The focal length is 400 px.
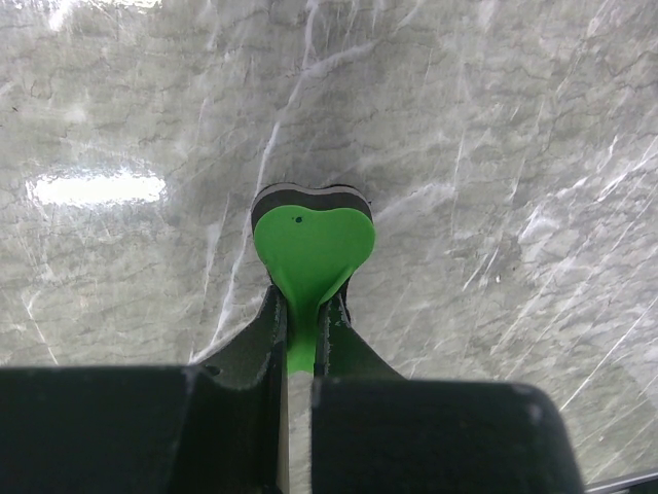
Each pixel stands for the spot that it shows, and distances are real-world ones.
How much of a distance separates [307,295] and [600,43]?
17.4cm

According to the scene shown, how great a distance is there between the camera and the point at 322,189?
126 mm

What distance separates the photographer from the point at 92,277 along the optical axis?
6.68 inches

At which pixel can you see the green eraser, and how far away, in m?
[311,244], 0.120 m

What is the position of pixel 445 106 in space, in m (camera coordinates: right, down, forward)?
(0.051, -0.062, 0.173)

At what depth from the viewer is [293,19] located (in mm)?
144

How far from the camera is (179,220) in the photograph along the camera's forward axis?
16.8 cm

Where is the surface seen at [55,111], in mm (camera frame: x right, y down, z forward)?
(-95, -48, 139)

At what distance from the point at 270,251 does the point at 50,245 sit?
10.1 cm

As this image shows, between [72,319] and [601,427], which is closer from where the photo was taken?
[72,319]

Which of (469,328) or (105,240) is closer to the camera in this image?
(105,240)

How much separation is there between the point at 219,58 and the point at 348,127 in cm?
5.6

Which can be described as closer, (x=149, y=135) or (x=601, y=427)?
(x=149, y=135)

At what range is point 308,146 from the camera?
0.547ft

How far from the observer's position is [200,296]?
187mm

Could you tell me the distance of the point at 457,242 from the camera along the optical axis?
21.0 centimetres

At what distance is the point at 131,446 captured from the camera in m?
0.029

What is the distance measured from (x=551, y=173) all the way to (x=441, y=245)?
0.067 meters
